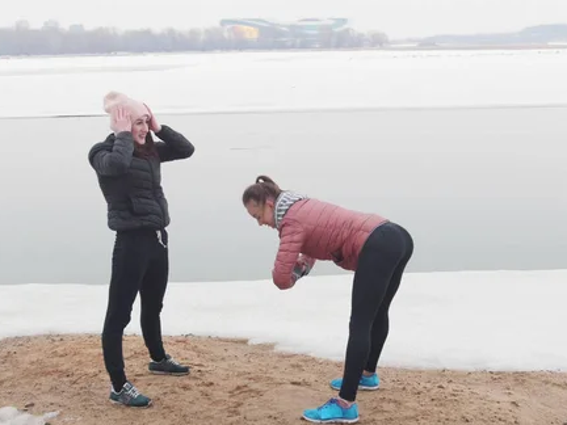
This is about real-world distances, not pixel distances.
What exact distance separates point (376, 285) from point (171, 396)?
1358 millimetres

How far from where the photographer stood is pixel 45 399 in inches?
188

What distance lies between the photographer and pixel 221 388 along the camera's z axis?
481 centimetres

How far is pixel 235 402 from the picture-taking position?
4.61 m

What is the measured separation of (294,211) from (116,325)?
3.73 ft

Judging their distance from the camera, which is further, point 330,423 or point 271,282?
point 271,282

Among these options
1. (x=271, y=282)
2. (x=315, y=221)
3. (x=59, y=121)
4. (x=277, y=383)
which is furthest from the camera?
(x=59, y=121)

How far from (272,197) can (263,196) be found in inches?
1.8

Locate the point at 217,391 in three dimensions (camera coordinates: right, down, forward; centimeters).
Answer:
(-36, 98, 477)

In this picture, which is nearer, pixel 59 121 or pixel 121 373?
pixel 121 373

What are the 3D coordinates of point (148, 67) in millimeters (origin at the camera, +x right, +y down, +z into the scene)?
(-6868, -7404, 44609)

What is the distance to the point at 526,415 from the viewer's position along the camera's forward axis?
444 centimetres

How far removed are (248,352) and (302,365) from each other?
0.53 meters

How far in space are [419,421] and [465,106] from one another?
2169 cm

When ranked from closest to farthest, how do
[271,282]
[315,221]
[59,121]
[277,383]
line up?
[315,221] < [277,383] < [271,282] < [59,121]

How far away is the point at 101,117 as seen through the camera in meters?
24.0

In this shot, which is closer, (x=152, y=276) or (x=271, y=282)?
(x=152, y=276)

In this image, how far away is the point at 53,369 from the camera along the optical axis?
521 centimetres

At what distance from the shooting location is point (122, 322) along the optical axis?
4462mm

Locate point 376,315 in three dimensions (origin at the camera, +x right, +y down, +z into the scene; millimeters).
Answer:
(467, 520, 4417)

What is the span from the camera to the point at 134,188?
4.43 meters

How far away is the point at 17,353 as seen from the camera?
18.6ft

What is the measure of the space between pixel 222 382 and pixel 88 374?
0.80m
